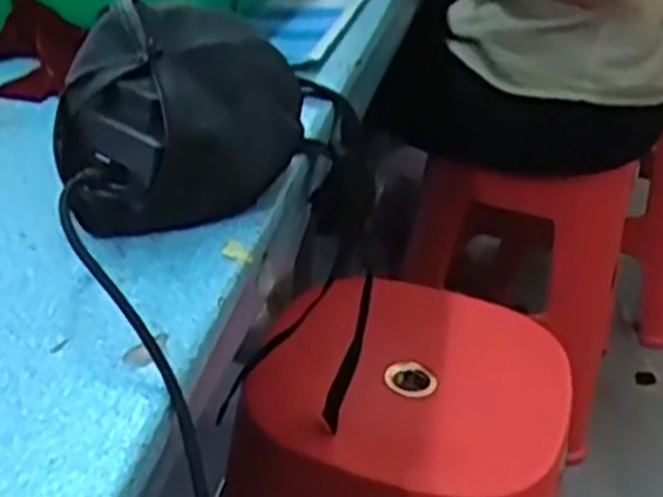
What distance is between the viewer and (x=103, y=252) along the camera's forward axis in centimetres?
48.1

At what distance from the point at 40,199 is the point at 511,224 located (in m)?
1.169

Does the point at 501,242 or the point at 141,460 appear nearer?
the point at 141,460

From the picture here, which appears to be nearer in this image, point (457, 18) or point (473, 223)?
point (457, 18)

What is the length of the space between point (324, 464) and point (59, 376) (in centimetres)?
36.1

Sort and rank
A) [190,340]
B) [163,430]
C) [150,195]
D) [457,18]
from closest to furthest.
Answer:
[163,430]
[190,340]
[150,195]
[457,18]

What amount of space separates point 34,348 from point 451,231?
4.149 ft

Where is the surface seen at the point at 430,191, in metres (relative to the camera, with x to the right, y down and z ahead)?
(0.167, -0.096, 1.528)

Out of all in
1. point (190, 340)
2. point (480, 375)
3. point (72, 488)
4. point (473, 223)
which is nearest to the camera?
point (72, 488)

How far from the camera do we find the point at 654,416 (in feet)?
5.074

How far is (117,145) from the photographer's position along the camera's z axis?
502mm

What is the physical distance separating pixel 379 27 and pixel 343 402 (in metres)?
0.454

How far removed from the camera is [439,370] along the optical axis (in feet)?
2.802

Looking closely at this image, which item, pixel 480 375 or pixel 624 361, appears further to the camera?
pixel 624 361

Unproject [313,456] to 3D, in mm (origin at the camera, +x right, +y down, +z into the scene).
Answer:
(-14, 168, 727)

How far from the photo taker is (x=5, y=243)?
49.2cm

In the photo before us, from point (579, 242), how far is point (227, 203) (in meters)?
1.072

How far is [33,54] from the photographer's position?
0.671 m

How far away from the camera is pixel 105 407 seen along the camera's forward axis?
38.7 centimetres

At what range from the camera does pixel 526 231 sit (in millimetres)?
1612

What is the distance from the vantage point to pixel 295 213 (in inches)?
24.57

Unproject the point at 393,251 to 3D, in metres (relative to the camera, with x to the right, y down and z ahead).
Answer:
(0.115, 0.005, 1.671)

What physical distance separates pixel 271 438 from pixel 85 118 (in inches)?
13.41
